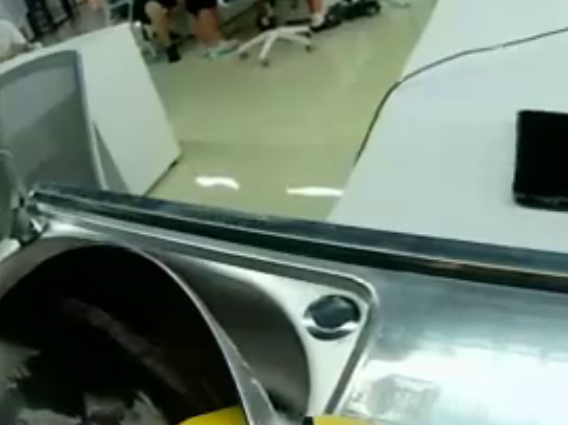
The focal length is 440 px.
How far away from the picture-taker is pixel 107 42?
1.714m

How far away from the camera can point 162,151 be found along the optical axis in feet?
6.820

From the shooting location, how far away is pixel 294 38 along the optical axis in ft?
10.027

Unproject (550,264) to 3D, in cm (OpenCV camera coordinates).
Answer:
(17.5, 3.6, 25.4)

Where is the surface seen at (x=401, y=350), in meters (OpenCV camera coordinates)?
(0.071, 0.084, 0.253)

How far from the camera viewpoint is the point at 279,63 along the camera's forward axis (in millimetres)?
2899

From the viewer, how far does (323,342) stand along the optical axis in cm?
27.7

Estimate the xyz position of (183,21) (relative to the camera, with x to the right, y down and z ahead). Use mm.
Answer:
(-913, -1710, 3656)

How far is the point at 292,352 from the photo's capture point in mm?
275

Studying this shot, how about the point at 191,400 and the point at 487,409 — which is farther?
the point at 487,409

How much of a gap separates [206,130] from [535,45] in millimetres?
1989

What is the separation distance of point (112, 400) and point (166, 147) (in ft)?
6.692

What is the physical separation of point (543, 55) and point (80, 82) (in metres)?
0.809

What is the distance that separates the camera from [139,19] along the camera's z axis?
364.2 cm

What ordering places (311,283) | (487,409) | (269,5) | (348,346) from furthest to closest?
1. (269,5)
2. (311,283)
3. (348,346)
4. (487,409)

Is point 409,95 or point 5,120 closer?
point 409,95

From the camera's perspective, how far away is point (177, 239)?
1.285ft

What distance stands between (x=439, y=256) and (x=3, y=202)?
449 millimetres

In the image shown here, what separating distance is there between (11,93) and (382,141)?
0.859 m

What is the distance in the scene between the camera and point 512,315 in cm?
24.6

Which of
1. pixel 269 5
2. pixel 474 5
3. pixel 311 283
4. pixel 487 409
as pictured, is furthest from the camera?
pixel 269 5

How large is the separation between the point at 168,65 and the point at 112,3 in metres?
0.881

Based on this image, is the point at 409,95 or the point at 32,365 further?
the point at 409,95
